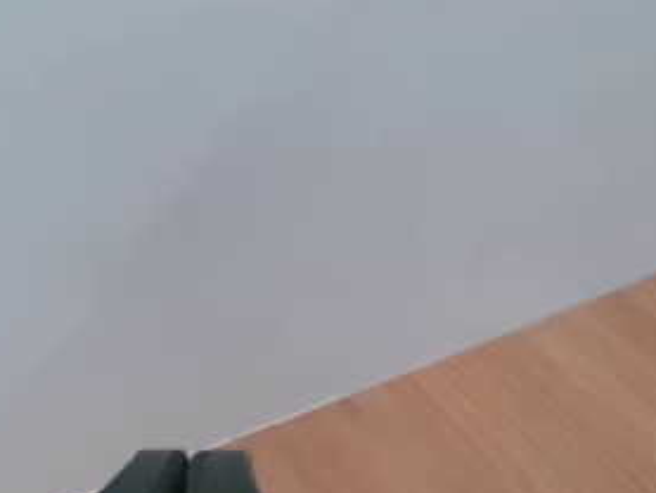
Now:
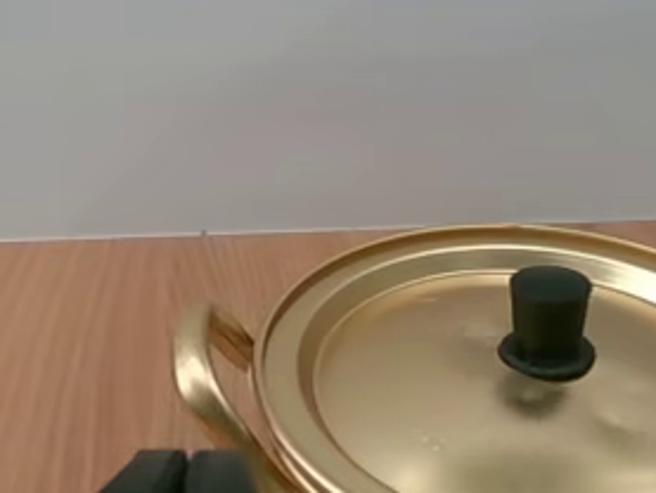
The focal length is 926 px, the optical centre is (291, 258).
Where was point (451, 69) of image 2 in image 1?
[194, 329]
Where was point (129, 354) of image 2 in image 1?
out of view
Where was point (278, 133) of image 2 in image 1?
[59, 424]
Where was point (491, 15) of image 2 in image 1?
[215, 280]
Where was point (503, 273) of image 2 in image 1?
out of view
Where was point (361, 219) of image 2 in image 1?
hidden
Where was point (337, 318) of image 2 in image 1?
out of view
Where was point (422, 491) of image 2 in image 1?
out of view
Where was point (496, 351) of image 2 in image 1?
out of view
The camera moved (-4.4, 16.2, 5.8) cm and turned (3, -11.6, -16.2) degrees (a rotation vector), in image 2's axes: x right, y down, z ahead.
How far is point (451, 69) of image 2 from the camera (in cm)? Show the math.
Match in image 1: (194, 329)
Lens distortion: small
Corrected for the turn = (194, 329) rotated by (-3, 11.6, 16.2) degrees = (357, 374)
Shift in y = 374 − 69 = 305 px
Pixels from centre = 374 − 258 = 116 px
Depth = (focal length × move down − pixels from centre × move ahead) ÷ shift = (926 × 16.2 − 116 × 5.8) ÷ 305 = (15001.2 − 672.8) ÷ 305 = 14328.4 ÷ 305 = 47.0 cm
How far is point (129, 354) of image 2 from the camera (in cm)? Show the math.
Match in image 1: out of view, so can't triangulate
Depth ≈ 40.4 cm
